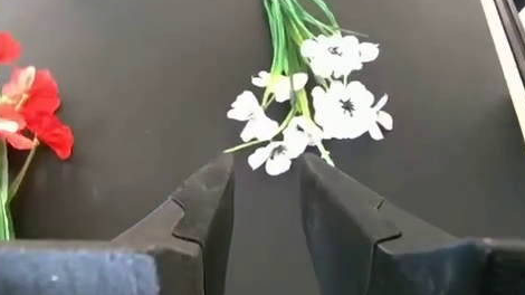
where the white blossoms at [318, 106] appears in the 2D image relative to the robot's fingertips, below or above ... Above.
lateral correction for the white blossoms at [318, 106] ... Right.
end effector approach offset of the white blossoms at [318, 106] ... 121 mm.
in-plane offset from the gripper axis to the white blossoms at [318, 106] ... Right: 41 mm / down: 22 mm.
